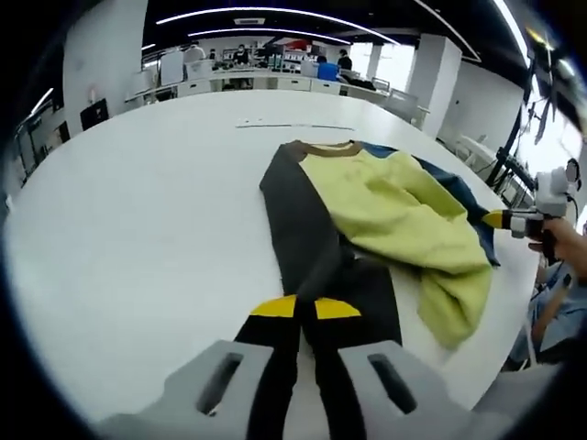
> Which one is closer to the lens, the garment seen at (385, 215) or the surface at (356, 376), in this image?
the surface at (356, 376)
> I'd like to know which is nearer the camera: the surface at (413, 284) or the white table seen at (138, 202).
the surface at (413, 284)
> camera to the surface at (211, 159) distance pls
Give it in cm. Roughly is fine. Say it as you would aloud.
twenty-seven centimetres
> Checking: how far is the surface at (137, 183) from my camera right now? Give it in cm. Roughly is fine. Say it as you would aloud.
twenty-two centimetres
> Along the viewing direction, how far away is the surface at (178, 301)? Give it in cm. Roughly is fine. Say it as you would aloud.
twelve centimetres
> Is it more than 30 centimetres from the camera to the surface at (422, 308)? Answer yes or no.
no
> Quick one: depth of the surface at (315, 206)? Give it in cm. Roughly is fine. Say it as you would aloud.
seventeen centimetres
